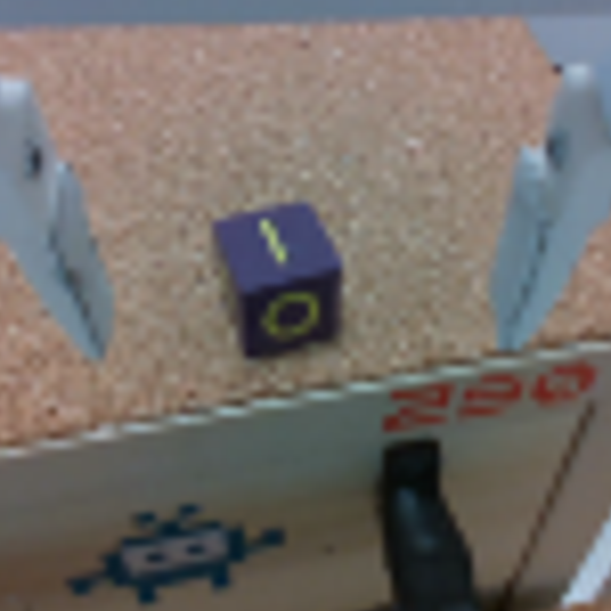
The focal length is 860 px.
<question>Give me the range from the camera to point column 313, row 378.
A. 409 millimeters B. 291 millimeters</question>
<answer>B</answer>
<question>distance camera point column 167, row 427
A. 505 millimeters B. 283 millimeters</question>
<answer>B</answer>
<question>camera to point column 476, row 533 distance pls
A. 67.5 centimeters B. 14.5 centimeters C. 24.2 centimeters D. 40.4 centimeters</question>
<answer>D</answer>
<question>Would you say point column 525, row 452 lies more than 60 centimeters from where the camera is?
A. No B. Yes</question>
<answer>A</answer>
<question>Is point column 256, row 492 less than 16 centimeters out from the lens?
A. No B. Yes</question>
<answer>A</answer>
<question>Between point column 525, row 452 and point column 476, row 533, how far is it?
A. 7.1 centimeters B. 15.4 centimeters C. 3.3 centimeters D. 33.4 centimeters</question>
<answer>A</answer>
